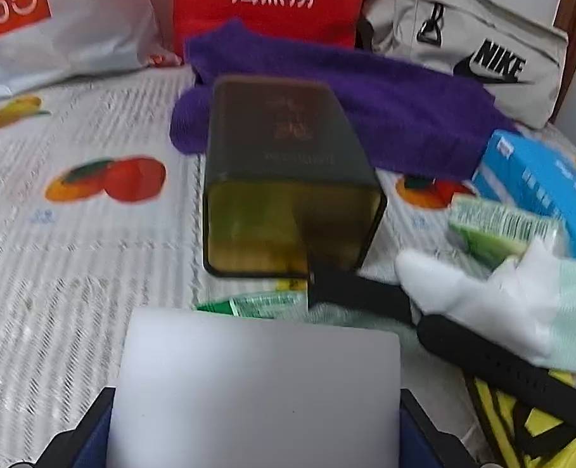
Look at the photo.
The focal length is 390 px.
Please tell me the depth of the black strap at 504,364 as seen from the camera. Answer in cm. 15.2
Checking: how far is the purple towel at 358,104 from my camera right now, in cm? 34.6
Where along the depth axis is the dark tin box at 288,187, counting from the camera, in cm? 16.1
